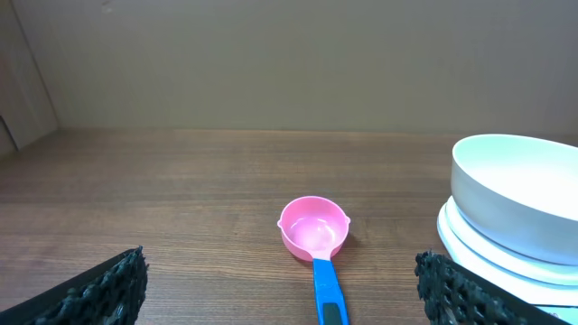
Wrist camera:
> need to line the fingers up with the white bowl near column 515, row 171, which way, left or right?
That's right.
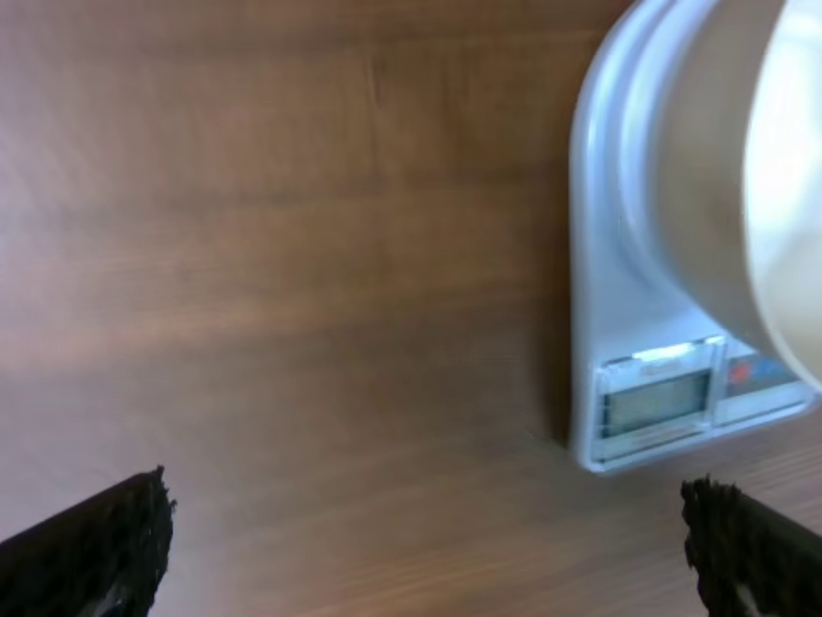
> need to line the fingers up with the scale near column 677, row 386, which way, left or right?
That's right.
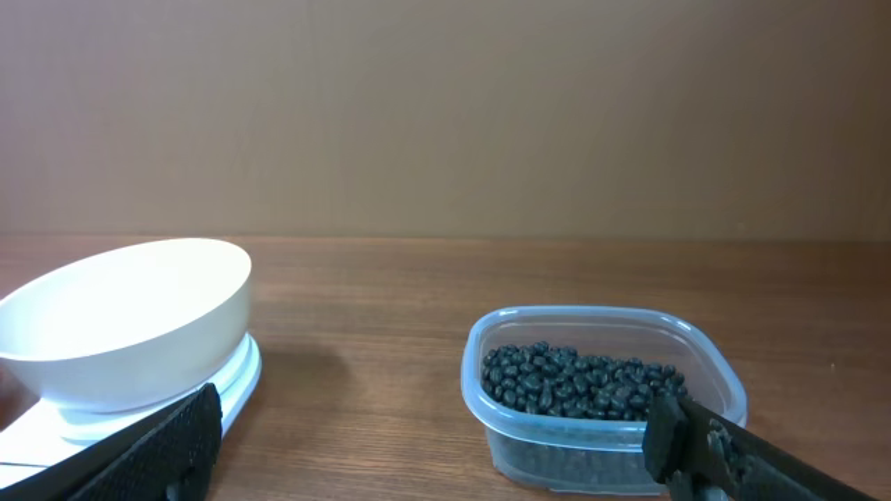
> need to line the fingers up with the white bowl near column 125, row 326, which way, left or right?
That's left.
